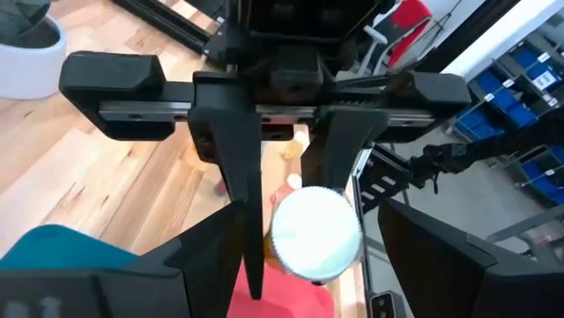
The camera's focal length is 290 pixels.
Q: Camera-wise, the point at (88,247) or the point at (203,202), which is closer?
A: point at (88,247)
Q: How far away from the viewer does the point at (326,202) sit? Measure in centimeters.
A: 8.5
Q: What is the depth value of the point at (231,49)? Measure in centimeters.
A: 12.1
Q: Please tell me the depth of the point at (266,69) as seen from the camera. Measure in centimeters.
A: 12.3
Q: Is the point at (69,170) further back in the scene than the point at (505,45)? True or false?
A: False
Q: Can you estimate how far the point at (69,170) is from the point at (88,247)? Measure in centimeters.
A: 13.2
